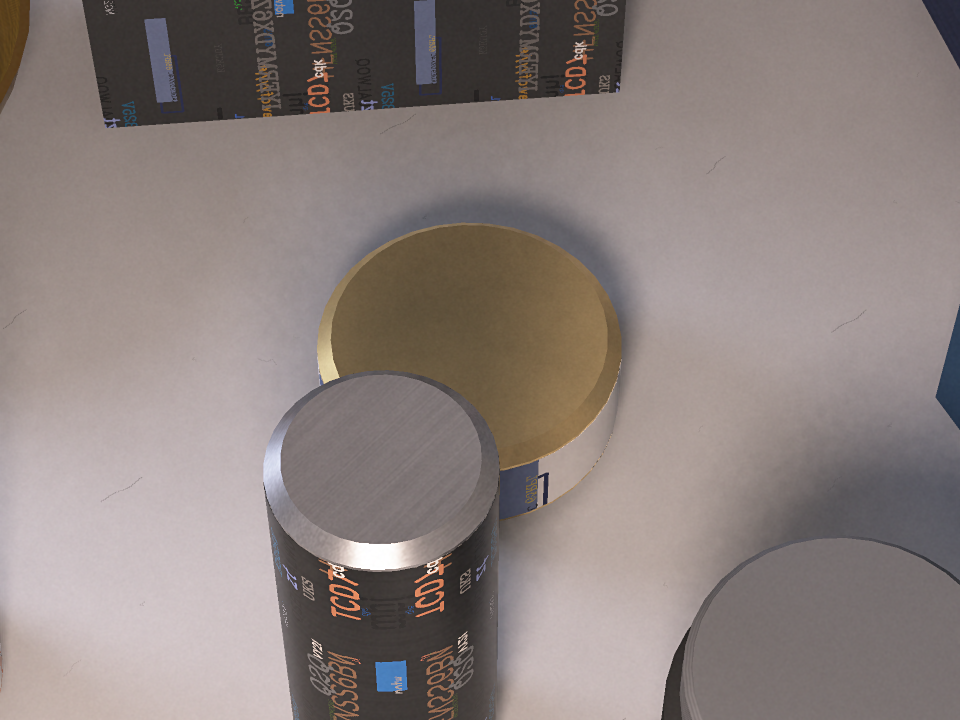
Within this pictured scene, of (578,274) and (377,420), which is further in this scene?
(578,274)

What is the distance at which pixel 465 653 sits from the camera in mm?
610

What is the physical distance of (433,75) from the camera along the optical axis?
79.6 cm

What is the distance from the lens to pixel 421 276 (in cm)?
72.7

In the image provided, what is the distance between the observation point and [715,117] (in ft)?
2.644

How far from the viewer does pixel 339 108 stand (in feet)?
2.640

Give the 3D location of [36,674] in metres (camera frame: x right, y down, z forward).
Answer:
(-0.119, 0.085, 0.694)

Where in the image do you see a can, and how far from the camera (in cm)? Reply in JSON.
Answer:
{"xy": [386, 550], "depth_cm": 56.2}

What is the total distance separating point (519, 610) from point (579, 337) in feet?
0.253

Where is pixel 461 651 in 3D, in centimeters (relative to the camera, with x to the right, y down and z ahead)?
(-0.4, 6.9, 60.7)

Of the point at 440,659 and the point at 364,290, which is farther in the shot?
the point at 364,290

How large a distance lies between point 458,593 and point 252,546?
0.145 metres

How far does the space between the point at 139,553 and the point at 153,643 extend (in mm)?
29

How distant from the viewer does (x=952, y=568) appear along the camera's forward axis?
0.713 m

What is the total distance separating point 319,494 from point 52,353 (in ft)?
0.683

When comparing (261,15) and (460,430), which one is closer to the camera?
(460,430)

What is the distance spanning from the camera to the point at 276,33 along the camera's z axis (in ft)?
2.539

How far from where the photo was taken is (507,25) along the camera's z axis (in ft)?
2.561
